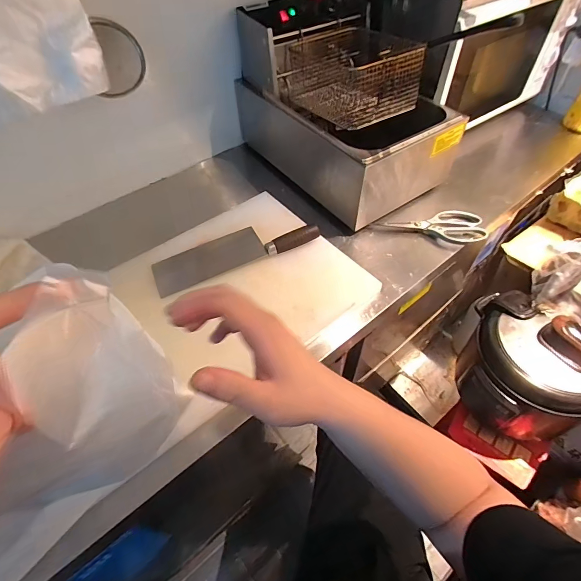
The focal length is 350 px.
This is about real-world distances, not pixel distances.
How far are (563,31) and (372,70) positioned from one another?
578 mm

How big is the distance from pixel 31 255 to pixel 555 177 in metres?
1.215

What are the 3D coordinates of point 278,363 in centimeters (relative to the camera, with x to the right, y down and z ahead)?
(-0.9, 5.5, 26.3)

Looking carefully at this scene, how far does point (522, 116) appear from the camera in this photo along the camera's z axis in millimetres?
979

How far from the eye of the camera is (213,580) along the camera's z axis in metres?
0.971

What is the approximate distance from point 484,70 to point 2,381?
1.185 metres

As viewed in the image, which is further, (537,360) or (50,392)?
(537,360)

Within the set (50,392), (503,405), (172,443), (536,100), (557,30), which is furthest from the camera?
(536,100)

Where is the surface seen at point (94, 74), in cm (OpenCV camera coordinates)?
(-31.9, -35.1, 57.3)

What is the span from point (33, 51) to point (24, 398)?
1.887ft

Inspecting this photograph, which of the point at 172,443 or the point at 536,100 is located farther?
the point at 536,100

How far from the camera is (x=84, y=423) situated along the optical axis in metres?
0.212

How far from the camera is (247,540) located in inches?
39.63

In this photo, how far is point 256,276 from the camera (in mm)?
618

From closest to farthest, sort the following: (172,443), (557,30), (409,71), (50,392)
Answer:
(50,392)
(172,443)
(409,71)
(557,30)

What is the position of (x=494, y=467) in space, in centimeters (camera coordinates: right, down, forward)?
(44.6, 38.6, 76.8)

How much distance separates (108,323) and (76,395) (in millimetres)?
49

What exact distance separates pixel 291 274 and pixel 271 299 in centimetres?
6.0

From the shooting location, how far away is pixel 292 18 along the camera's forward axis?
712 mm

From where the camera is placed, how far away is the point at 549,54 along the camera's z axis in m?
0.854

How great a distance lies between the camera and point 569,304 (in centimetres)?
69.5

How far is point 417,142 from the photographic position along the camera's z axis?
62.4cm

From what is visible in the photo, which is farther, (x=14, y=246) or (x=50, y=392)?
(x=14, y=246)
